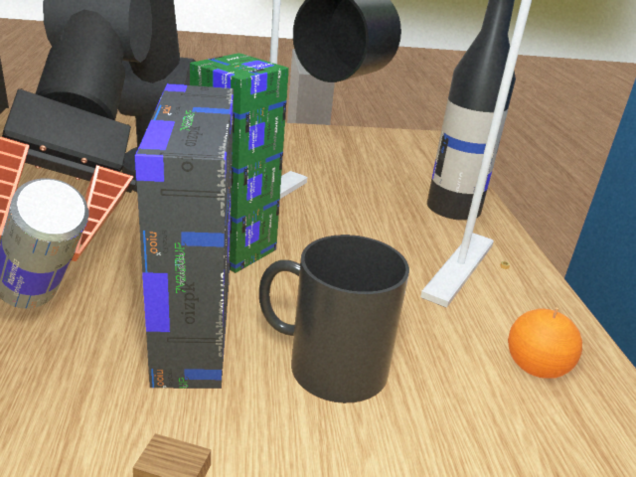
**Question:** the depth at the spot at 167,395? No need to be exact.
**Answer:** 496 mm.

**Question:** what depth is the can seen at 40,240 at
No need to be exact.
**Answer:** 430 mm.

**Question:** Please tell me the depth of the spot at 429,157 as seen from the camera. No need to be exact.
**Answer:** 1000 mm.

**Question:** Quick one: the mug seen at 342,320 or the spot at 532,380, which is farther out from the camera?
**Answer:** The spot at 532,380.

